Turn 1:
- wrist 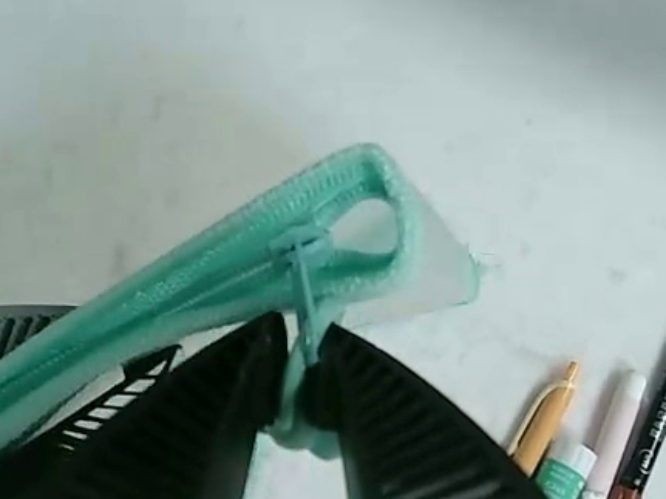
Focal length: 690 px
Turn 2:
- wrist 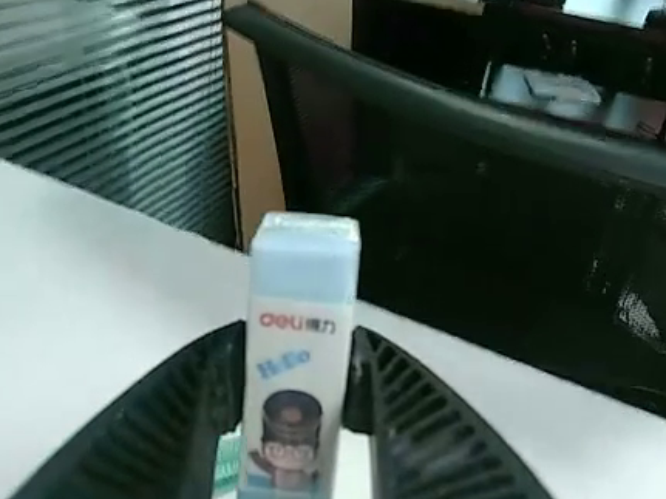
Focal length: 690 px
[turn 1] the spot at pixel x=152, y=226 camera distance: 0.347 metres.
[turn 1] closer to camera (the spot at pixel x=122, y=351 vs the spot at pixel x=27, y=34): The spot at pixel x=122, y=351.
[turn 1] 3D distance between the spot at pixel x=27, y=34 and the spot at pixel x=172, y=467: 0.336 metres.
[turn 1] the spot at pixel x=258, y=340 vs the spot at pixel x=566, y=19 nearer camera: The spot at pixel x=258, y=340.
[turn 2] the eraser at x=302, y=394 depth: 0.127 metres.
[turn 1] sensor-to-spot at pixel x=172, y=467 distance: 0.095 metres.
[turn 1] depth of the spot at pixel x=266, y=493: 0.326 metres.
